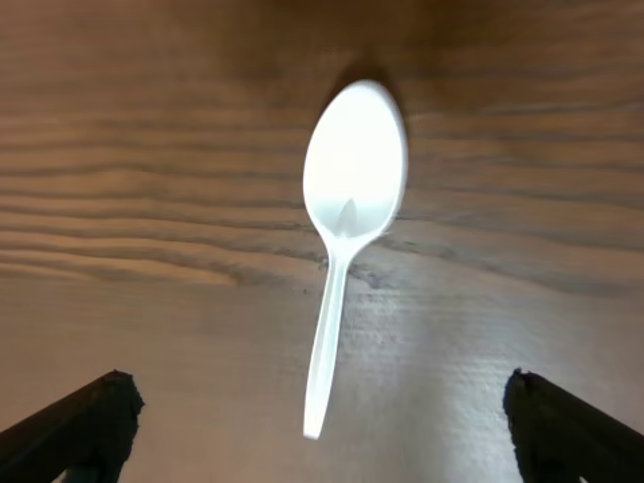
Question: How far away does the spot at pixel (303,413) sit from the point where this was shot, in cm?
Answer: 21.5

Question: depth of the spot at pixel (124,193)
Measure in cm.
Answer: 19.6

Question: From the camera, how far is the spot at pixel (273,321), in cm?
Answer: 20.1

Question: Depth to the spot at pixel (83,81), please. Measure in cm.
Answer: 18.2

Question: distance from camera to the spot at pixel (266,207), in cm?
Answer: 18.4

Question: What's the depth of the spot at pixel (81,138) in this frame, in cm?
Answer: 19.1

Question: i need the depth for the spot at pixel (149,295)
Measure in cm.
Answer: 21.1

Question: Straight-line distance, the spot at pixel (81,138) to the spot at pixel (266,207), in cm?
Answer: 9.0

